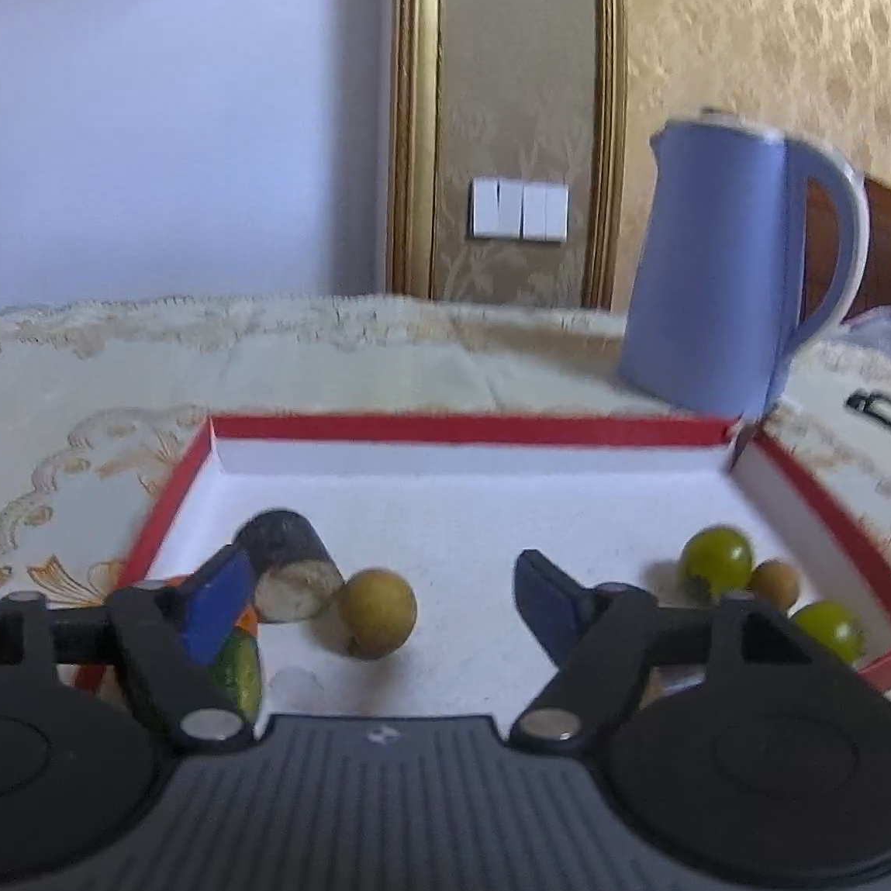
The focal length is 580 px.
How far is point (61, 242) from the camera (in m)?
0.822
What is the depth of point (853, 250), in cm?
29.8
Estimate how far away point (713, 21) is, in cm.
83.3
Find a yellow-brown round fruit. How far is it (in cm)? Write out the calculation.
Location: (374, 602)
Opposite edges: (343, 622), (415, 600)
Span in the image = √((415 − 343)² + (622 − 600)²) = 75 px
Actual span ≈ 2.5 cm
Distance from the camera = focal length × actual span ÷ span in the image = 580 × 2.5 ÷ 75 = 19.3 cm
